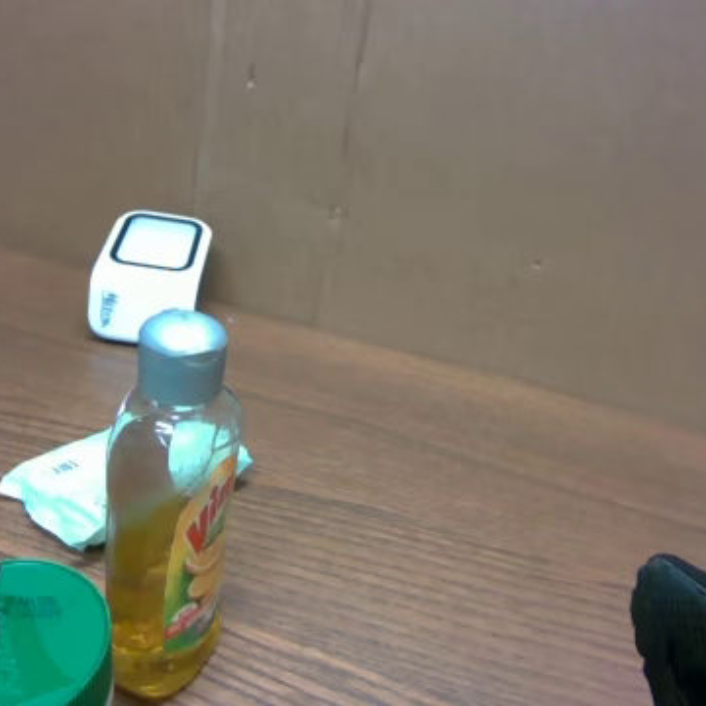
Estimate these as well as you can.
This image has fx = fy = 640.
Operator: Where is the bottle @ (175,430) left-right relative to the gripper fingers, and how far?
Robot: From here, 5.5 cm to the left.
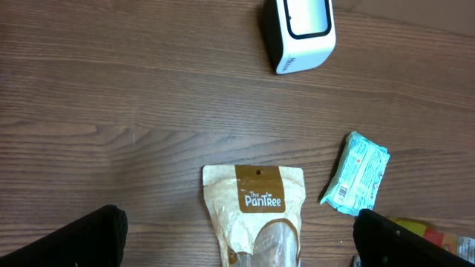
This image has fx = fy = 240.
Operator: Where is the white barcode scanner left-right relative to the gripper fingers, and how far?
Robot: From here, 8.3 cm to the right.
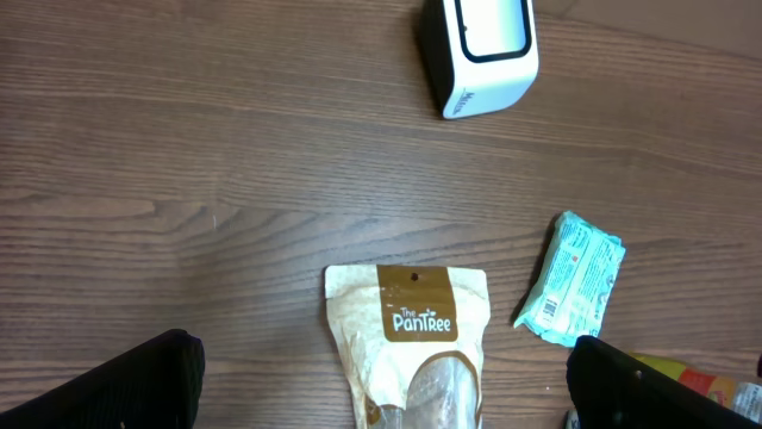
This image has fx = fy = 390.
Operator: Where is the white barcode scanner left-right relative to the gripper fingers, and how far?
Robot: From here, 8.1 cm to the right.
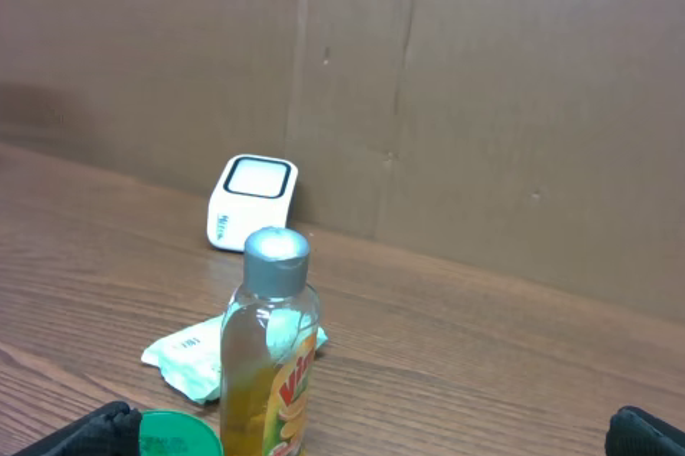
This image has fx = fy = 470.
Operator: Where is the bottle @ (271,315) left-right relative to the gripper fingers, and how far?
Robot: From here, 5.5 cm to the left.
